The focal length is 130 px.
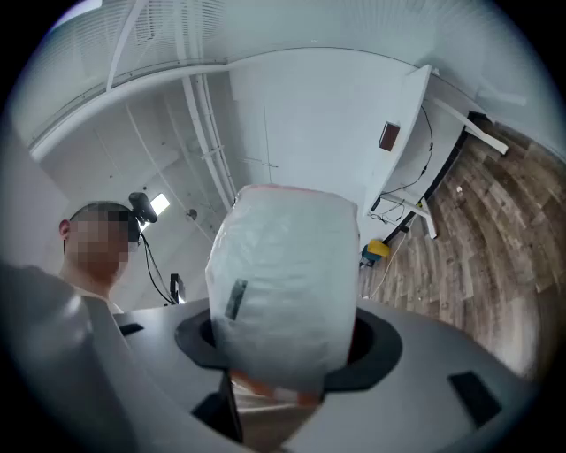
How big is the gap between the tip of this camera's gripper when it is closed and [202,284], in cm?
458.4

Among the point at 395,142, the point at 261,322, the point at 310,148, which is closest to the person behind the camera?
the point at 261,322

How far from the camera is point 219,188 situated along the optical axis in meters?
2.095

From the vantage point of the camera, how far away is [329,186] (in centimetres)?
187.0

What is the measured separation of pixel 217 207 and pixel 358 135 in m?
2.904

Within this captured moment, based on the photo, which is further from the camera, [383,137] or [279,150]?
[279,150]

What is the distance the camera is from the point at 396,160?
0.725 m

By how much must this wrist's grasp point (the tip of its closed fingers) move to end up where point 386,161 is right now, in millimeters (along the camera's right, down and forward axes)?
(922, -620, 832)

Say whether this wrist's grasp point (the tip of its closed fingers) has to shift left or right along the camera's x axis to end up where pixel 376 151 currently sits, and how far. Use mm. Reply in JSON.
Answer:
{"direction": "right", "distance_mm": 1073}

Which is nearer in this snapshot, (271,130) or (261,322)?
(261,322)

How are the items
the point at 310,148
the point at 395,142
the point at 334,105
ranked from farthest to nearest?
1. the point at 310,148
2. the point at 334,105
3. the point at 395,142

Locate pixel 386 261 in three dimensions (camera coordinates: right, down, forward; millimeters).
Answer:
(1717, 611, 1848)

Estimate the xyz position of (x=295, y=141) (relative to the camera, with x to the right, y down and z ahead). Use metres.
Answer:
(0.166, -1.123, 1.593)

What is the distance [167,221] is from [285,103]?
2963mm

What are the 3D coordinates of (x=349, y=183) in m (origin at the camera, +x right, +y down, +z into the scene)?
(0.922, -0.576, 1.683)

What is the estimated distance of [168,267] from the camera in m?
2.422

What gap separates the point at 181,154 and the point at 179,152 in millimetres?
61

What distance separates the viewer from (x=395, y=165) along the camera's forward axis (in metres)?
0.748

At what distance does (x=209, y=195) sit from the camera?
254.4cm

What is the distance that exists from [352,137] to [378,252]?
1808 millimetres

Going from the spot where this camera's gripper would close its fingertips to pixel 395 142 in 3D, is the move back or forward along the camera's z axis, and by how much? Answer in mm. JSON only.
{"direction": "forward", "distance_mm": 640}

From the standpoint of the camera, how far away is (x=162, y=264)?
2.259m

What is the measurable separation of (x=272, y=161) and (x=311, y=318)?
7.287 feet

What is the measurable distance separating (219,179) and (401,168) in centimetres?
259.4

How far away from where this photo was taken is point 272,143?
5.775 ft

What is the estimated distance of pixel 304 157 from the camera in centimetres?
172.1

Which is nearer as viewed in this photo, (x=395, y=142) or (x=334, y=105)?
(x=395, y=142)
